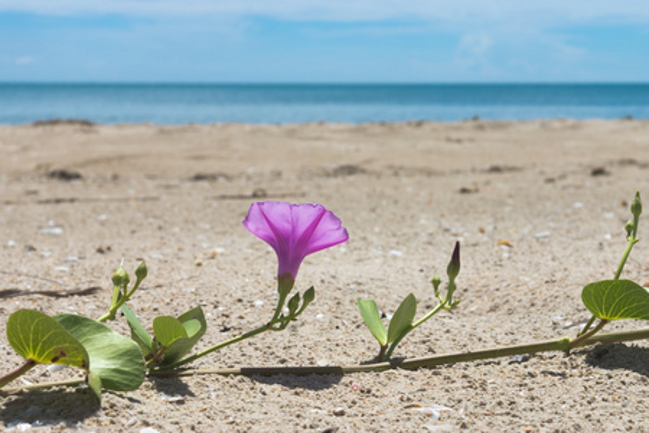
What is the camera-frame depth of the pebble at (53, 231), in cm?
139.1
